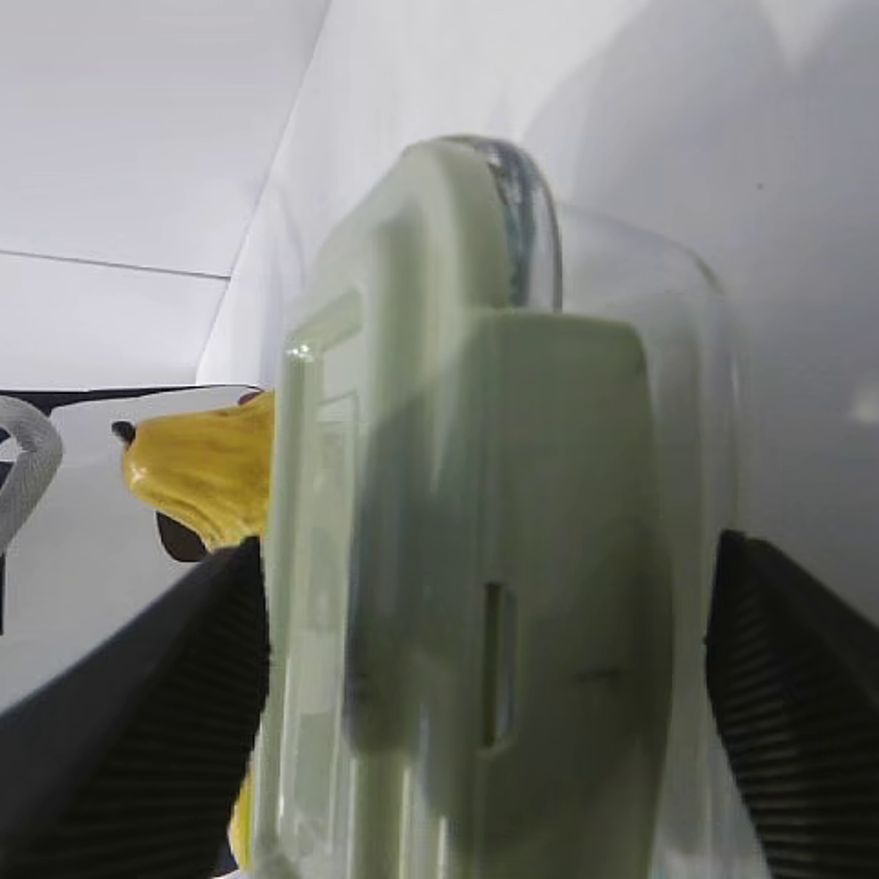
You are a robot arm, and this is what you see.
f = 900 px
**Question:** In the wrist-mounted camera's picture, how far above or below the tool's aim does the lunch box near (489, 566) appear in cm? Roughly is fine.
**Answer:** 1 cm up

